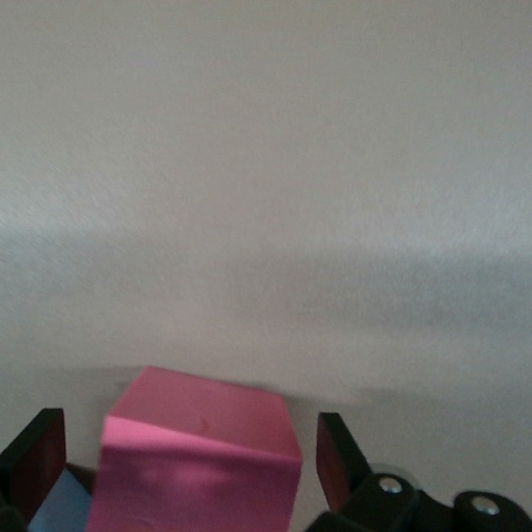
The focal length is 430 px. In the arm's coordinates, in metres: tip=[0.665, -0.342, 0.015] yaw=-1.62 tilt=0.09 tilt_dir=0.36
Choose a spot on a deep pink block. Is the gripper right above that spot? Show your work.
Deep pink block: pixel (201, 453)
Where the gripper would land: (191, 433)
Error right in the picture ≈ 0.007 m
Error up in the picture ≈ 0.008 m (as if seen from straight overhead; perspective puts the point's pixel below the landing spot)
Picture right, in the arm's axes = (cos(yaw), sin(yaw)) = (cos(-1.62), sin(-1.62)) = (-0.049, -0.999)
Picture up, in the arm's axes = (-sin(yaw), cos(yaw)) = (0.999, -0.049)
Move = error right × picture right + error up × picture up = 0.007 × (-0.049, -0.999) + 0.008 × (0.999, -0.049) = (0.008, -0.007) m
New position = tip + move = (0.665, -0.342) + (0.008, -0.007) = (0.673, -0.349) m
Length of the move = √(0.008² + (-0.007)²) = 0.011 m
Lined up (within 0.02 m)? 0.011 < 0.02, so yes
